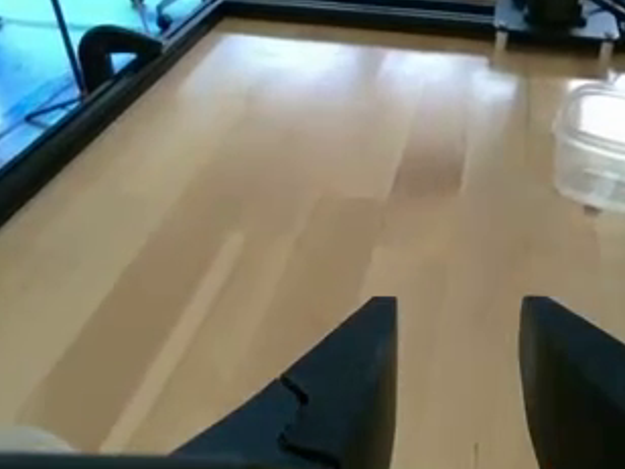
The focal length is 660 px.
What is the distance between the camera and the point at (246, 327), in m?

0.368 meters

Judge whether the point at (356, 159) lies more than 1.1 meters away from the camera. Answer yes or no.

no

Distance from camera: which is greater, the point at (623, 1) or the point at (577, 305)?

the point at (623, 1)

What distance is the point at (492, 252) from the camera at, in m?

0.407 meters

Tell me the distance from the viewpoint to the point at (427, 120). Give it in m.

0.547 meters

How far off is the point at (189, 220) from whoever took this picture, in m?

0.448 meters

